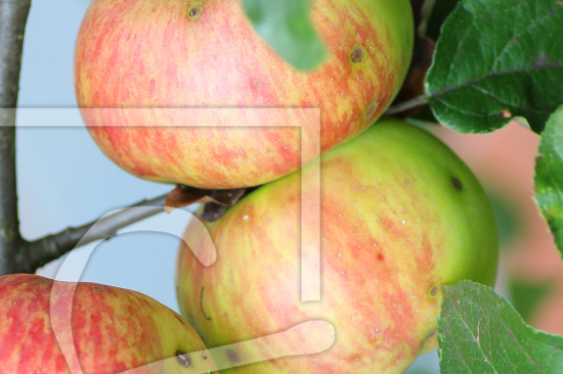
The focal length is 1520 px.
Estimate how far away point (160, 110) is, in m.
0.331
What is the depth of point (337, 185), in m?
0.345
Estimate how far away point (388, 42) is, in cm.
33.2
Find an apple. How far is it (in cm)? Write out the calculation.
Position in the image: (226, 56)
Opposite edges: (77, 95), (409, 10)
Size in the image = sqrt((409 - 77)**2 + (95 - 10)**2) = 343 px
Actual size ~ 7.5 cm
Distance from the camera = focal length * actual size / size in the image = 1520 * 7.5 / 343 = 33.2 cm
